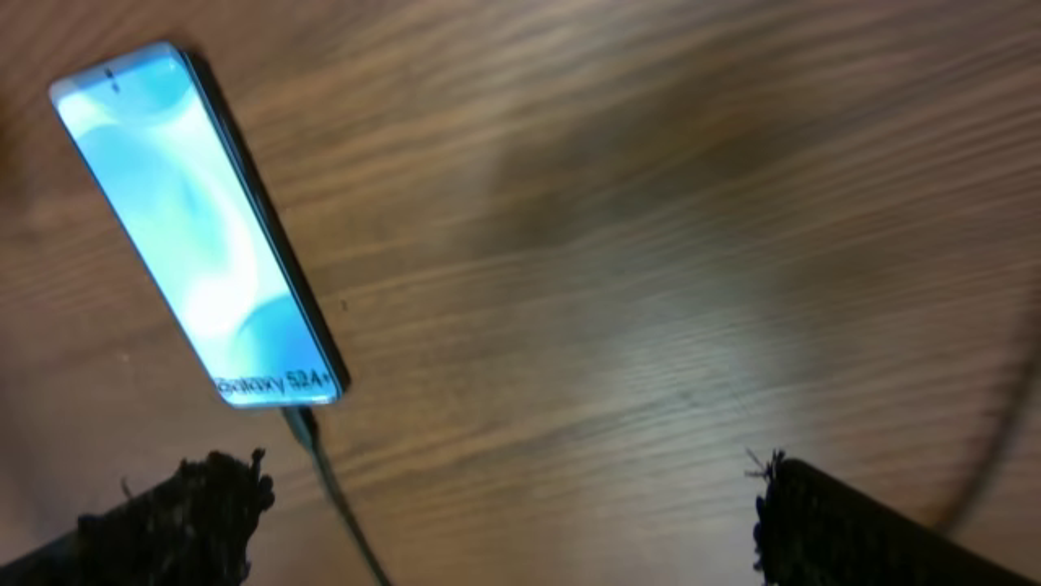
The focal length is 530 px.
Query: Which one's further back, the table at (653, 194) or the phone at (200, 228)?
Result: the phone
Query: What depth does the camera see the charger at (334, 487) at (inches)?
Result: 12.0 in
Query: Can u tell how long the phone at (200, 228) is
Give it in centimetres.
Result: 17.3 cm
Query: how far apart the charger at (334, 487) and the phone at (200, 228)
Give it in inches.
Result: 6.4 in
